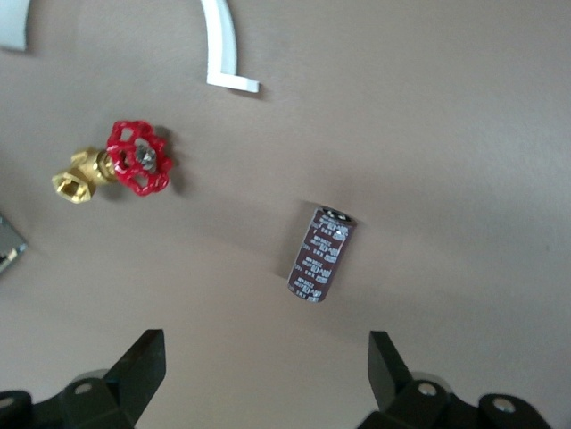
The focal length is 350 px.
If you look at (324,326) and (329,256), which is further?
(324,326)

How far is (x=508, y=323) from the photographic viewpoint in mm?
254

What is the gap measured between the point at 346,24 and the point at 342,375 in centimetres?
26.2

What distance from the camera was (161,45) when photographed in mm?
236

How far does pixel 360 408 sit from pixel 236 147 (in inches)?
9.33

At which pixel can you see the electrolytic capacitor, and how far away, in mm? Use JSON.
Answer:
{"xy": [321, 256], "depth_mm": 230}

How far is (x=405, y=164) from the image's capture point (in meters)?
0.235

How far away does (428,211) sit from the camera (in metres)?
0.241

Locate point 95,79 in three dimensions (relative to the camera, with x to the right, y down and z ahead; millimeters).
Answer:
(-139, -101, 249)

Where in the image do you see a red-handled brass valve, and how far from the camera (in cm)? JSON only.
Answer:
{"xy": [135, 159], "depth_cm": 21.7}

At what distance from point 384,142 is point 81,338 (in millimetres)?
309

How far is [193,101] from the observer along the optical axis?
243 mm

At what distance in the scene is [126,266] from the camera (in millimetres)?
285

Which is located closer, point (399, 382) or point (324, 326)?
point (399, 382)

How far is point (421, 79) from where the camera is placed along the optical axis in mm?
220

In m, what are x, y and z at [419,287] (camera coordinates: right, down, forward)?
(0.098, 0.051, 0.256)

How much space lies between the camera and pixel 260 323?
0.925 ft

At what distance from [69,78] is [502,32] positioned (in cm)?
29.4

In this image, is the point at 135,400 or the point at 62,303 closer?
the point at 135,400
